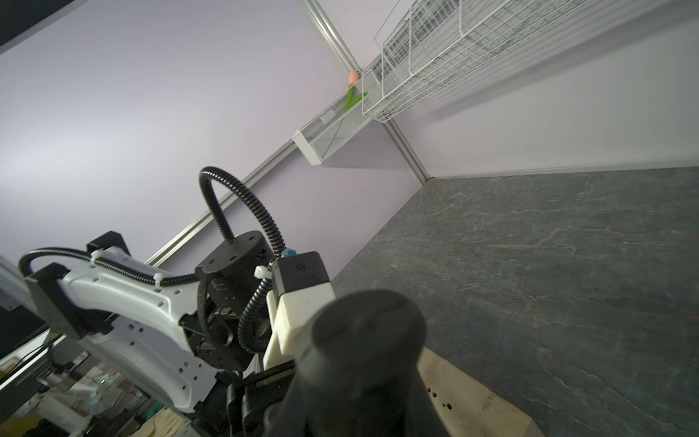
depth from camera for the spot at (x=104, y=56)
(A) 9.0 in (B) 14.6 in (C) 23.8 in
(C)
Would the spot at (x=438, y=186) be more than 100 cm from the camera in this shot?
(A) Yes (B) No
(B)
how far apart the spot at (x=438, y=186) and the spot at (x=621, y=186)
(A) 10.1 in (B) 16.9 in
(B)
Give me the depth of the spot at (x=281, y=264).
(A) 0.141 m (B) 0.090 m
(A)
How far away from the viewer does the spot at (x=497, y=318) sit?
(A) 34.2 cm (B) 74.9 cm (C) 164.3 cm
(A)
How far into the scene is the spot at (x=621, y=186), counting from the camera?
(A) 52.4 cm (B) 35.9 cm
(B)
